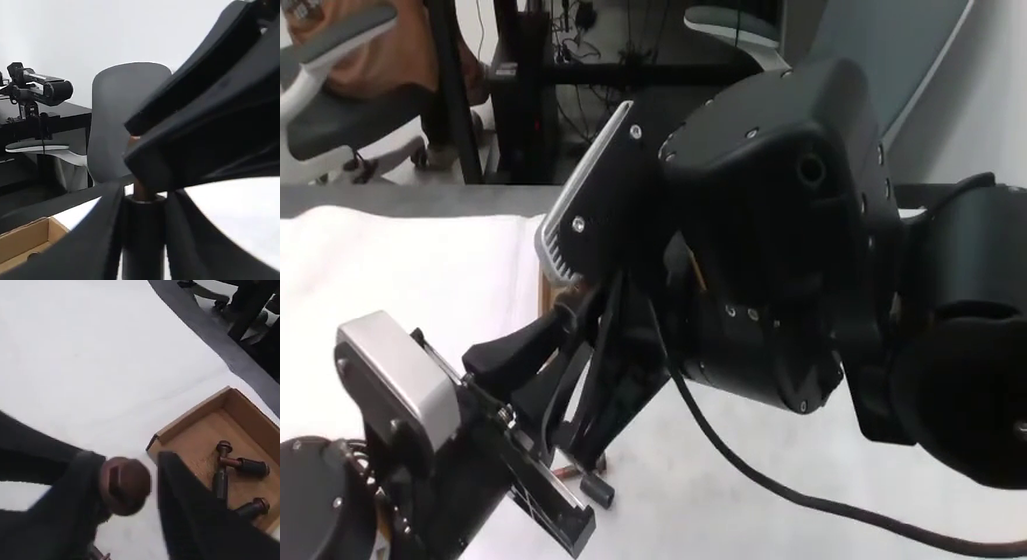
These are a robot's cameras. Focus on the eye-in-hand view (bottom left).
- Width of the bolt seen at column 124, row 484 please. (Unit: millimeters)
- 18 mm
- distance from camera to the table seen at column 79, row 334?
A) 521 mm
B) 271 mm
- A
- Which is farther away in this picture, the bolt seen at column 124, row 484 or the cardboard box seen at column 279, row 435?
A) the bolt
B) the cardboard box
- B
